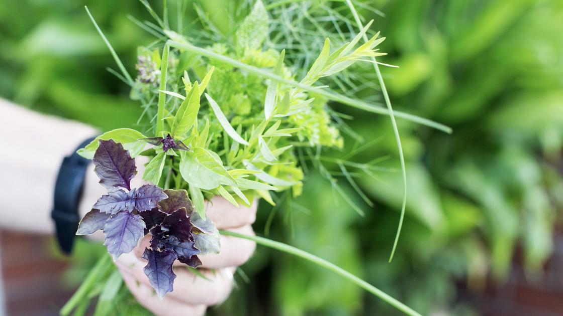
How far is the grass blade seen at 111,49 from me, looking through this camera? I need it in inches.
Estimated at 13.0 inches.
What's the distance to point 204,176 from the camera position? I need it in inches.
Looks like 11.9 inches.
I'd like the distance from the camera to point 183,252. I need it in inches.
It's 12.2 inches away.
